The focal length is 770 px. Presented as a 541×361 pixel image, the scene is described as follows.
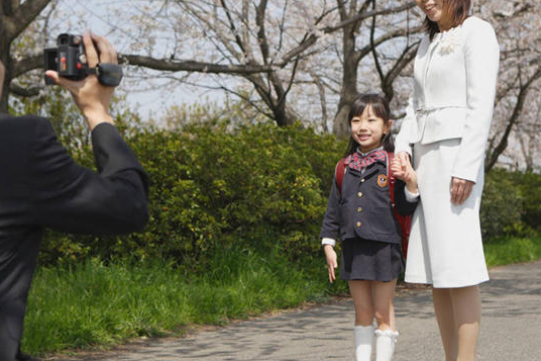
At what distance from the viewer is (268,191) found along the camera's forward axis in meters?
8.21

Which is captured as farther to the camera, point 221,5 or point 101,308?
point 221,5

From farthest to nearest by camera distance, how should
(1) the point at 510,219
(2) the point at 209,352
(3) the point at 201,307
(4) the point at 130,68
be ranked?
(1) the point at 510,219, (4) the point at 130,68, (3) the point at 201,307, (2) the point at 209,352

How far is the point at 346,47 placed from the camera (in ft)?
45.0

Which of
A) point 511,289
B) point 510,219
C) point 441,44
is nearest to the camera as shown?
point 441,44

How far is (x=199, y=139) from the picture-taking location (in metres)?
8.18

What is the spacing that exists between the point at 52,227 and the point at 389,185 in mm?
2877

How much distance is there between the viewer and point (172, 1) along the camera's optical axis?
43.1 ft

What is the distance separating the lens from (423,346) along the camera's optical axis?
17.8 ft

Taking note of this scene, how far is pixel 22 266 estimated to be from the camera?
1563 mm

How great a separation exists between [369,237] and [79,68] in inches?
99.8

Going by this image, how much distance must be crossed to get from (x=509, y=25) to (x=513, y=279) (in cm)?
527

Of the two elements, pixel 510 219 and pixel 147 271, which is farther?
pixel 510 219

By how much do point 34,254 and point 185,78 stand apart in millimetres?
13464

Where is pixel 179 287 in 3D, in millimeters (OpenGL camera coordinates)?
(-782, -915, -6622)

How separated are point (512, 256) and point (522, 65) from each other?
15.4 feet

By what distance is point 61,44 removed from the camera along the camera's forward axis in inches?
72.9

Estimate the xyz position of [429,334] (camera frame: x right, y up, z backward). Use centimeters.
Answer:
(121, -117, -596)

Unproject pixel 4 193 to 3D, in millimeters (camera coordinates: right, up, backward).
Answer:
(-515, -25, -1487)

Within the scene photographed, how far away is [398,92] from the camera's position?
1754 centimetres

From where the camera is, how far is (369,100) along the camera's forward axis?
4.34 m

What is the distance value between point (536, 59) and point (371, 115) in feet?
44.4
